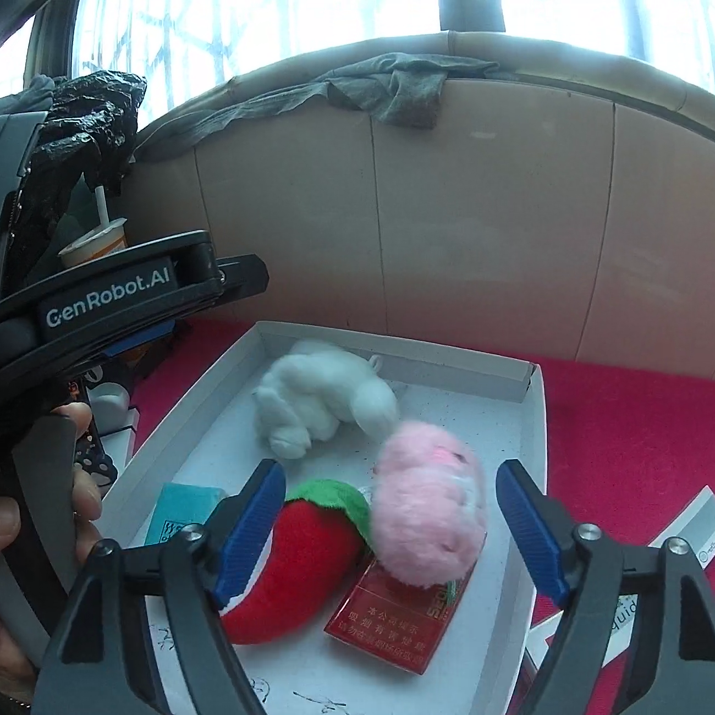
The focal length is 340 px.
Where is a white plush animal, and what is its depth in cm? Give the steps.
Location: (316, 388)
Edges: (257, 409), (385, 382)
Size in pixels = sqrt((385 - 257)^2 + (409 - 382)^2) = 131 px
Real size: about 8.6 cm
Depth = focal length * real size / size in pixels = 340 * 8.6 / 131 = 22.3 cm
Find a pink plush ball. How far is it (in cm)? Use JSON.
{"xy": [429, 495], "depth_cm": 12.5}
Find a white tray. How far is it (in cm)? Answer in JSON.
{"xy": [484, 398], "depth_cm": 27.0}
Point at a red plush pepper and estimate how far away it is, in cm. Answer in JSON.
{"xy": [319, 544], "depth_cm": 14.4}
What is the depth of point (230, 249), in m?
0.328
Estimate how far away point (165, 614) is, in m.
0.136
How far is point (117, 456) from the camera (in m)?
0.220
